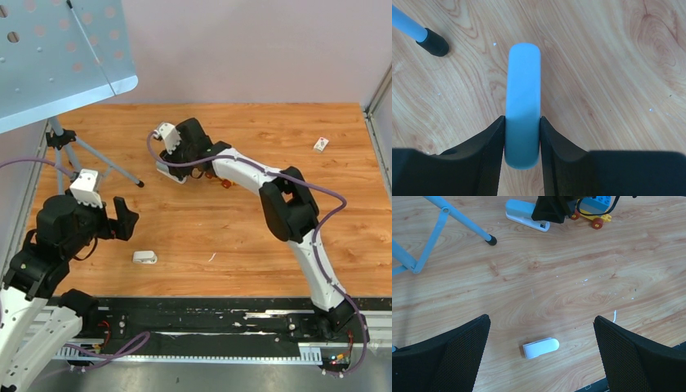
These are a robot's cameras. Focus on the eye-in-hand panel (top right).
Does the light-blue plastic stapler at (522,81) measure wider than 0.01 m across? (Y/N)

Y

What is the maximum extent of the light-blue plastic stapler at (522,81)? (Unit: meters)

0.101 m

